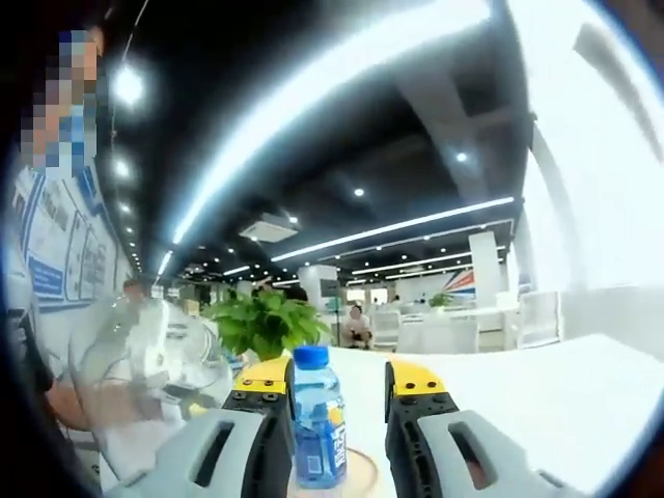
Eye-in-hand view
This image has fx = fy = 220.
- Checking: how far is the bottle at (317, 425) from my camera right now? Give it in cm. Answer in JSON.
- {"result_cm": 17.9}
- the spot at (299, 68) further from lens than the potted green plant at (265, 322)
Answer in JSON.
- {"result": true}
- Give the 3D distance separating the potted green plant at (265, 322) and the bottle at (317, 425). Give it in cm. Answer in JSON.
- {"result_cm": 43.7}
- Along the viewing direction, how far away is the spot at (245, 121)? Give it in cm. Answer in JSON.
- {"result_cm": 187.2}
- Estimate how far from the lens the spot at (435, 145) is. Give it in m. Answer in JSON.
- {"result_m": 2.339}
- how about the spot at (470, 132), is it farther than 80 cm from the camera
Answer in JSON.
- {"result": true}
